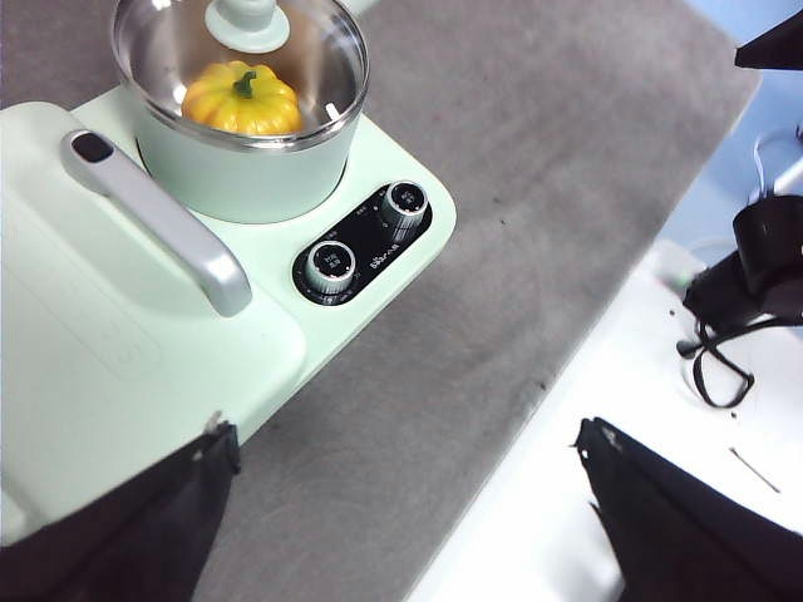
> Suppose the lid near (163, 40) gets packed so it sits right over the knob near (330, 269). In the photo, does the lid move left or right?
Right.
> If a horizontal line swept down the image from its top edge, which would it touch first, the lid or the knob?
The lid.
> After mirroring the image left-to-right, which would appear higher, the lid or the knob?
The lid.
> In image terms, which way, left or right, should the gripper shift to go from the knob over to the lid?
Left.
